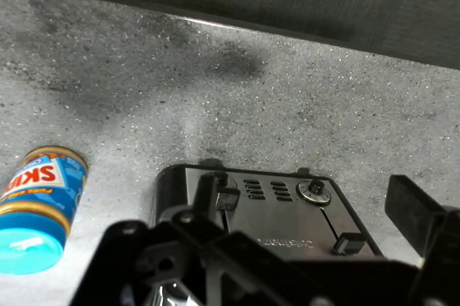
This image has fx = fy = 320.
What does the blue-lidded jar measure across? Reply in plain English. For the blue-lidded jar, the width is 2.9 inches.
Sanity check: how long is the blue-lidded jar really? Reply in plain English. Taking its longest dimension, the blue-lidded jar measures about 5.8 inches.
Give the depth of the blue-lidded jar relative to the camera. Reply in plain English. From the lens, the blue-lidded jar is about 11.8 inches away.
